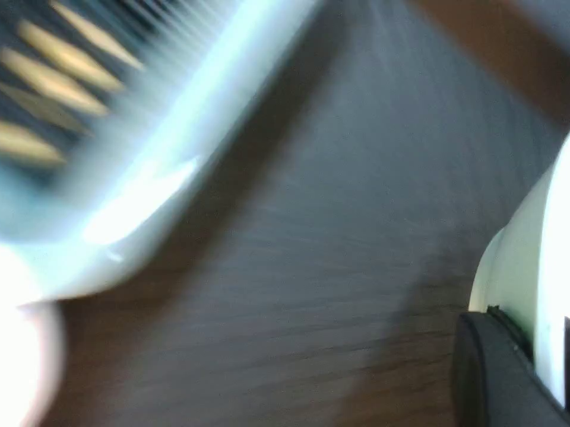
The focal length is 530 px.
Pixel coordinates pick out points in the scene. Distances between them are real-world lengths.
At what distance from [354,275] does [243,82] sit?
102 mm

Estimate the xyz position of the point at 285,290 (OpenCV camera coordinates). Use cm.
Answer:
(0.0, 3.5, 24.6)

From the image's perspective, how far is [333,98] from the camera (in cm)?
26.0

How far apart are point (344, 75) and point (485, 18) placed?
8.6 centimetres

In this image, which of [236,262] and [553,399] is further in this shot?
[236,262]

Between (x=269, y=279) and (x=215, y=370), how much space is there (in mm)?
46

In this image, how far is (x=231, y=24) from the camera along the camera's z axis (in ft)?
0.794

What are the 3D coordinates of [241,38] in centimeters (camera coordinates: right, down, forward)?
(-1.9, -7.8, 24.2)

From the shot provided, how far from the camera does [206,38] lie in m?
0.239

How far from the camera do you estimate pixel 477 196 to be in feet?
0.870

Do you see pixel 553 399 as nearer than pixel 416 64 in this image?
Yes

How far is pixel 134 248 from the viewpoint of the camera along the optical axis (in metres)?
0.238

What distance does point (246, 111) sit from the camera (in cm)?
25.1

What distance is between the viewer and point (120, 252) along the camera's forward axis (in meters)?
0.237

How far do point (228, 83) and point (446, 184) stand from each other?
11.6 centimetres

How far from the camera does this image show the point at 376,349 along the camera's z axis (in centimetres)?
24.9

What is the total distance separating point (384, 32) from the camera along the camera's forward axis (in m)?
0.269

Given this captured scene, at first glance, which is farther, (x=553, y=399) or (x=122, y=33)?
(x=122, y=33)

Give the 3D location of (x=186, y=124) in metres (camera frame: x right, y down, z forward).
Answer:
(-0.042, -0.038, 0.232)

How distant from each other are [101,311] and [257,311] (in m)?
0.066

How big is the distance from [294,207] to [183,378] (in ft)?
0.297
